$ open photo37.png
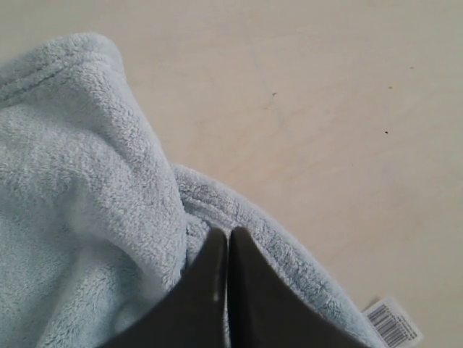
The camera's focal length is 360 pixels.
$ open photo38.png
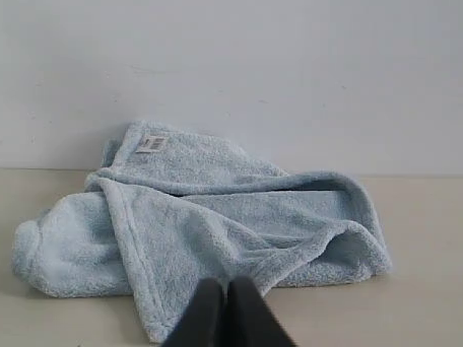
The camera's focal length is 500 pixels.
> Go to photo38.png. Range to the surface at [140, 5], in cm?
62.4
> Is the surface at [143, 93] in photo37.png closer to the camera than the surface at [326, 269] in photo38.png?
Yes
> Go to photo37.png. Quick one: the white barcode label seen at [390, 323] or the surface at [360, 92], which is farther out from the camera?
surface at [360, 92]
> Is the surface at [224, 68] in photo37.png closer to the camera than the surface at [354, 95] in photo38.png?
Yes
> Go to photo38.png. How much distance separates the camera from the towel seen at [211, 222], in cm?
51.0
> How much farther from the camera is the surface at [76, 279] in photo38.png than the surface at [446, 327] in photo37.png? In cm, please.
26.8
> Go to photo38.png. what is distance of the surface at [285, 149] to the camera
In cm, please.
68.0
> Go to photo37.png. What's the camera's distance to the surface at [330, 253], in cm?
21.9
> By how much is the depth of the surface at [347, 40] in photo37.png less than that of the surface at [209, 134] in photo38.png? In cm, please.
43.3
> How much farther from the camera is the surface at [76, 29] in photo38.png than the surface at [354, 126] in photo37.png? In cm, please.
41.4
